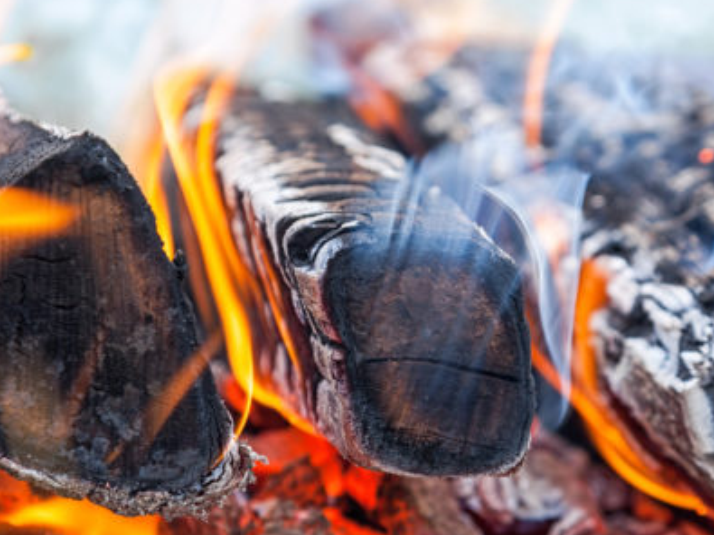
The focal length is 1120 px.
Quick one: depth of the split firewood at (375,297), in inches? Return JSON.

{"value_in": 14.3}

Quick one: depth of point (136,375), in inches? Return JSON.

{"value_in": 14.0}

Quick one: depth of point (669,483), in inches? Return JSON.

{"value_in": 18.0}

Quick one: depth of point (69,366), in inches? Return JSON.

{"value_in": 13.8}

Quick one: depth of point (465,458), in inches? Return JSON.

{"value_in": 14.7}

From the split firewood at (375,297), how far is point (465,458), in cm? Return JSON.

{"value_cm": 6.2}

